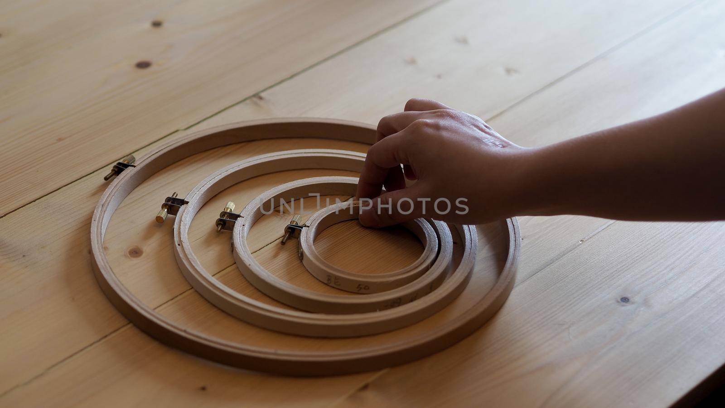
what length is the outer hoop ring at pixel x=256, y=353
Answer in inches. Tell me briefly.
close to 9.3 in
